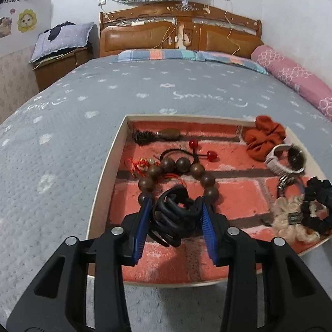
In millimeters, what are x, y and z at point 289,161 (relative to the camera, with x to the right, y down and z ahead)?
(214, -6, 213)

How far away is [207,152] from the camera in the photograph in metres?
0.222

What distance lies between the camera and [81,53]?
41.53 inches

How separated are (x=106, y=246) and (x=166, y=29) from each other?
5.510 ft

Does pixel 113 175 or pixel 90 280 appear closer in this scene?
pixel 90 280

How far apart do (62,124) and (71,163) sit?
15.8 cm

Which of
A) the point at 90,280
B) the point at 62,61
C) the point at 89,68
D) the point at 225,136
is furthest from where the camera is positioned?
the point at 62,61

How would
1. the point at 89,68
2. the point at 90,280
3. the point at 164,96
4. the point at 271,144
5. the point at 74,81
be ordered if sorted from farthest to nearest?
the point at 89,68, the point at 74,81, the point at 164,96, the point at 271,144, the point at 90,280

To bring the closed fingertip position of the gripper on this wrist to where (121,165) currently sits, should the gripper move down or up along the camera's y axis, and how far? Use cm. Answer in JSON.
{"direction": "up", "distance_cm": 3.3}

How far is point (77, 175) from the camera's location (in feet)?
0.656

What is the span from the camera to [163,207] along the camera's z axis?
0.099 m

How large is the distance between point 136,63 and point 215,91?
0.673 m

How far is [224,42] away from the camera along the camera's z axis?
1117 millimetres

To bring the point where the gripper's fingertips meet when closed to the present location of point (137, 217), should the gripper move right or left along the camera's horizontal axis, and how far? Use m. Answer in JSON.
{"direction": "left", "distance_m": 0.024}

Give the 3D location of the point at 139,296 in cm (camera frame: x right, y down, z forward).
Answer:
(-2.6, 11.7, 10.4)

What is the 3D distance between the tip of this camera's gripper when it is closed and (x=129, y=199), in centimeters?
6.6

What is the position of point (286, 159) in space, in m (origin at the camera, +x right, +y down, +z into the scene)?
(0.219, -0.011, 0.227)

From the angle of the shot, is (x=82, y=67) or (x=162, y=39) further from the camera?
(x=162, y=39)

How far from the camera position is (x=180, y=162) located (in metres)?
0.192

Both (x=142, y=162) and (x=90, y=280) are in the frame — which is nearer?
(x=90, y=280)

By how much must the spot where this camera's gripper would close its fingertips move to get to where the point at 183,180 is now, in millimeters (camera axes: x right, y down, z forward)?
(15, -14, 65)

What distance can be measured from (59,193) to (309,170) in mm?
398

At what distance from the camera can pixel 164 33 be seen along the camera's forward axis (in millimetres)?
1101

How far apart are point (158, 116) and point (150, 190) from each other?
0.431 feet

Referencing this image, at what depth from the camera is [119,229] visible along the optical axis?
0.076 metres

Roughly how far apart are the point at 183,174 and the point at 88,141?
17.8 centimetres
